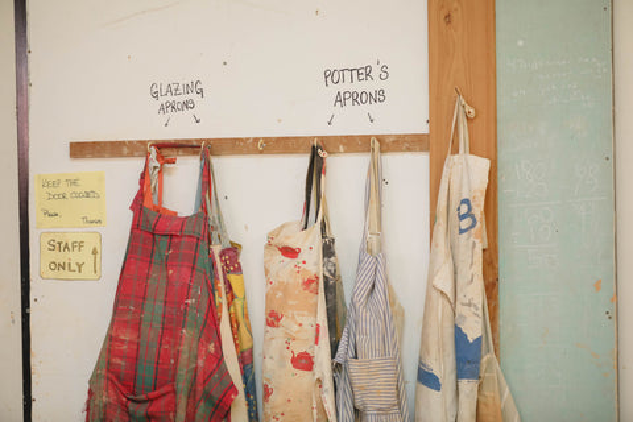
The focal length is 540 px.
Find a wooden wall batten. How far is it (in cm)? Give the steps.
Position in the image: (253, 144)
Opposite edges: (69, 152), (427, 141)
Apparent size = sqrt((427 - 69)^2 + (152 - 141)^2) = 358 px
True size ≈ 116.4 cm
Depth = focal length * true size / apparent size = 540 * 116.4 / 358 = 175.6 cm
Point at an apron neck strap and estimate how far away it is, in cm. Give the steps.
Position in the image: (373, 202)
Opposite edges: (372, 255), (375, 139)
Apparent size = sqrt((375 - 372)^2 + (255 - 139)^2) = 116 px
True size ≈ 35.9 cm
Depth = focal length * true size / apparent size = 540 * 35.9 / 116 = 167.1 cm
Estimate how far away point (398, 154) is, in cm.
172.8
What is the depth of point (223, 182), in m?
1.796
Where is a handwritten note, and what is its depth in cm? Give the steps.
Position in the image: (70, 199)
Opposite edges: (36, 202), (104, 197)
Apparent size = sqrt((104 - 36)^2 + (202 - 197)^2) = 68 px
True size ≈ 23.8 cm
Depth = focal length * true size / apparent size = 540 * 23.8 / 68 = 189.0 cm
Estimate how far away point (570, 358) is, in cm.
167.2
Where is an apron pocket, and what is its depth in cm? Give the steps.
Position in the image: (375, 384)
Opposite edges: (365, 359), (384, 412)
Apparent size = sqrt((384 - 365)^2 + (412 - 359)^2) = 56 px
True size ≈ 16.5 cm
Depth = focal length * true size / apparent size = 540 * 16.5 / 56 = 159.1 cm
